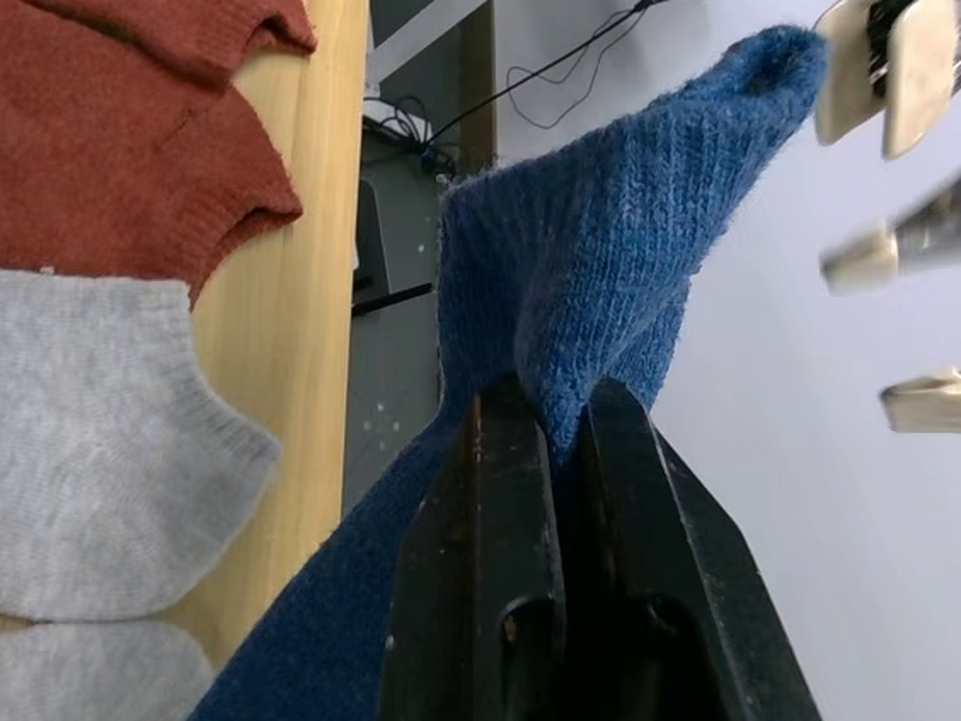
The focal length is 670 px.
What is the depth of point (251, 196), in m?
0.231
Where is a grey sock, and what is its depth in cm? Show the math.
Pixel: (104, 478)
Endpoints: (111, 278), (111, 617)
Apparent size = 617 - 278 = 339 px
Physical size: about 9.1 cm
Depth = focal length * physical size / apparent size = 670 * 9.1 / 339 = 18.0 cm
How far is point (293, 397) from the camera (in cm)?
23.4
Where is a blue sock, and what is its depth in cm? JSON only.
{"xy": [575, 248], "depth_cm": 7.4}
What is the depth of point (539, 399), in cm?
7.7
